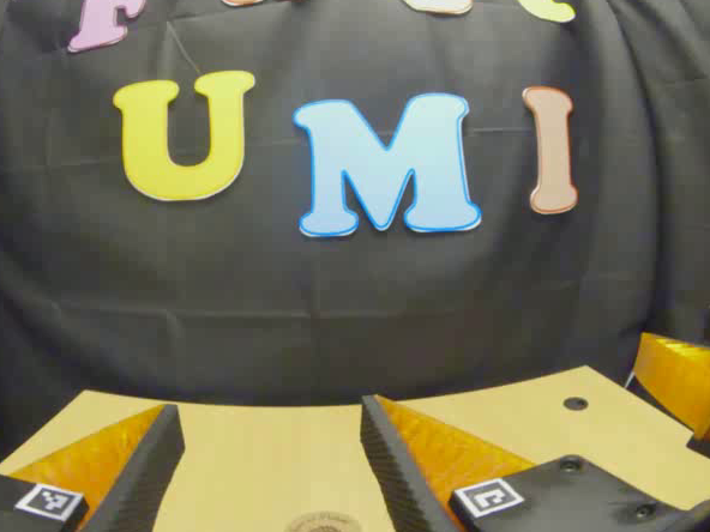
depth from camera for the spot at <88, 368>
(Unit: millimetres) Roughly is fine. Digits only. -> 644
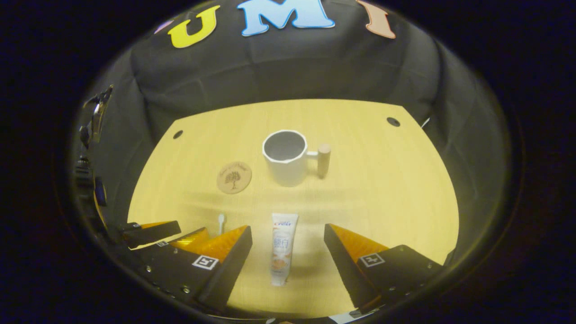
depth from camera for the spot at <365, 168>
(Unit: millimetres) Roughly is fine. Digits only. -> 301
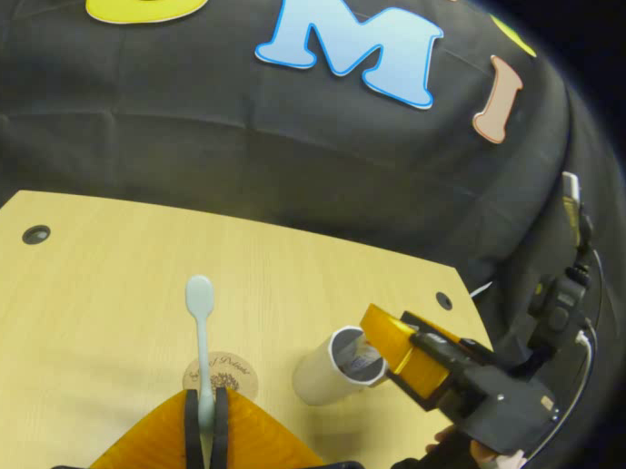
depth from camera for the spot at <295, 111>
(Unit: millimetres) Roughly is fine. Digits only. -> 610
